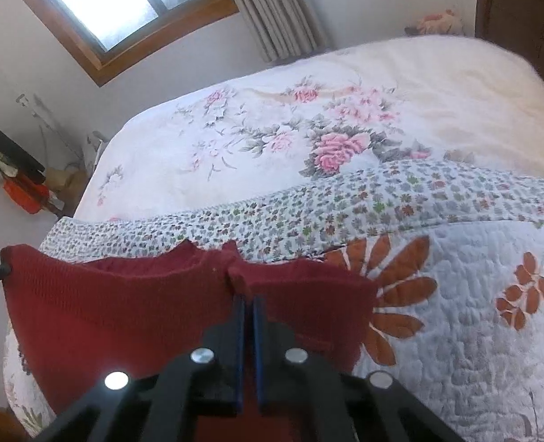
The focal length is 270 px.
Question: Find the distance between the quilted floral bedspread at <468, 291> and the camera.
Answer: Estimated at 22.6 cm.

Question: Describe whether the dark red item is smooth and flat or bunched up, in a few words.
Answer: Bunched up and wrinkled

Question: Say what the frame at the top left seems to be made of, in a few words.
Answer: Brown wood

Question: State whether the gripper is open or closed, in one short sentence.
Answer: The gripper is closed, with its fingers close together.

